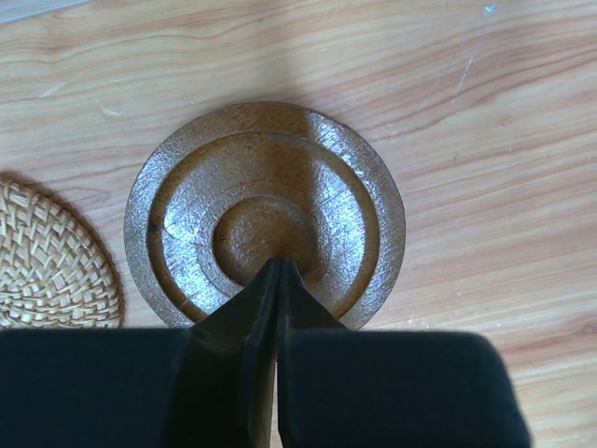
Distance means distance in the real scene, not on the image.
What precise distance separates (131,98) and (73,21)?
0.098 feet

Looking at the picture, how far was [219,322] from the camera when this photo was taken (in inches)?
3.29

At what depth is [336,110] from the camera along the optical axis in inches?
5.32

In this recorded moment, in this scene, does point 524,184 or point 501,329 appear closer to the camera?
point 524,184

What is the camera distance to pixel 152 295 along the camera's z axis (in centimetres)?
15.3

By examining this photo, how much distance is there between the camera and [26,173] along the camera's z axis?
0.452ft

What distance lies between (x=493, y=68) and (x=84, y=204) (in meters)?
0.165

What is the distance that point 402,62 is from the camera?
0.130 m

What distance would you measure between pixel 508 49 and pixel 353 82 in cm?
5.8

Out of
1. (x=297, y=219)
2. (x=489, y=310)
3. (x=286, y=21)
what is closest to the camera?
(x=286, y=21)

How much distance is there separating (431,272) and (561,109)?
8.1cm

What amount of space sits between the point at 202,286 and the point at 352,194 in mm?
73

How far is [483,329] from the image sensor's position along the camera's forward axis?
171mm

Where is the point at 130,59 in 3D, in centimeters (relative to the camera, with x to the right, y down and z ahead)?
(-5.8, -5.7, 12.6)

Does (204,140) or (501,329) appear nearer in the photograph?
(204,140)

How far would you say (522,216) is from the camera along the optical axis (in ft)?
0.500

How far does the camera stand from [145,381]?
1.20 inches

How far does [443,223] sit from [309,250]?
5.8 centimetres

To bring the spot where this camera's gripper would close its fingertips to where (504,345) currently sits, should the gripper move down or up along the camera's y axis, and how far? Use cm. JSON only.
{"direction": "down", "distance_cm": 4.1}

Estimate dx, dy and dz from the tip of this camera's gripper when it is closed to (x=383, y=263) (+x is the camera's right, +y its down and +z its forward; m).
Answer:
(0.043, -0.002, 0.002)

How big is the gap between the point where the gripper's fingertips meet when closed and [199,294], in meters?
0.037

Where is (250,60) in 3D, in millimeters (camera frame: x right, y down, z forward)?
(-16, -57, 128)

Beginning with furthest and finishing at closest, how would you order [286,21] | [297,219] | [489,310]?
[489,310] → [297,219] → [286,21]

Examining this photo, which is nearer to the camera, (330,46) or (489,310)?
(330,46)

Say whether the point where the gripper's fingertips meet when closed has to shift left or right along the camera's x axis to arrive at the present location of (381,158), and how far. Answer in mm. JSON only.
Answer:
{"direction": "right", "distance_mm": 40}

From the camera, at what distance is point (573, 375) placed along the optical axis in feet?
0.601

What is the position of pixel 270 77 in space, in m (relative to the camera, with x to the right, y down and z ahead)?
(-0.009, -0.052, 0.130)
